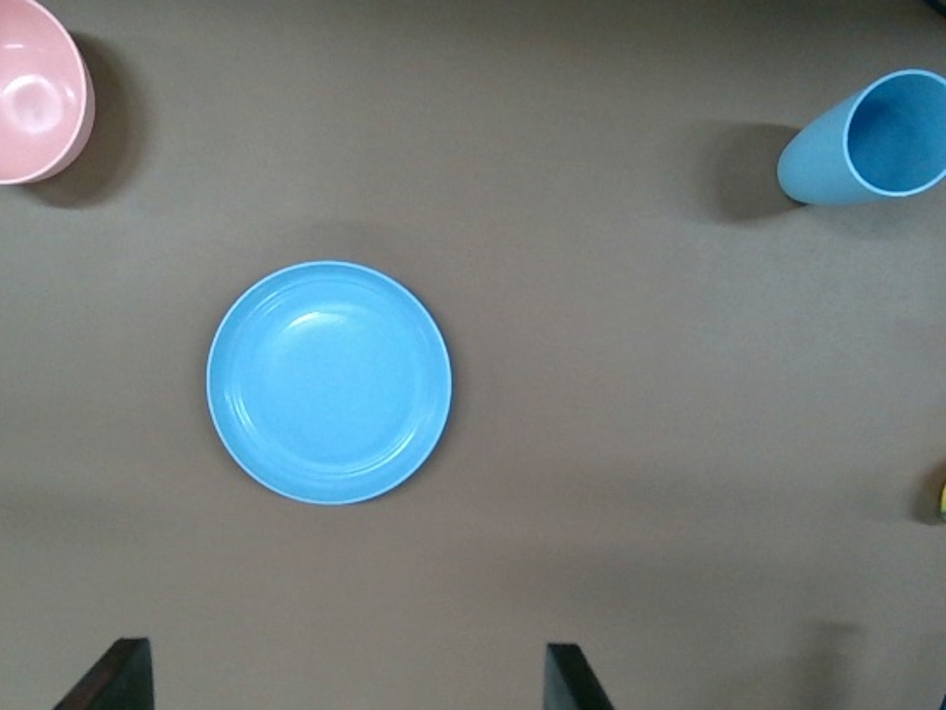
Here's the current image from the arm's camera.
breadth of the blue plate = 19.9 centimetres
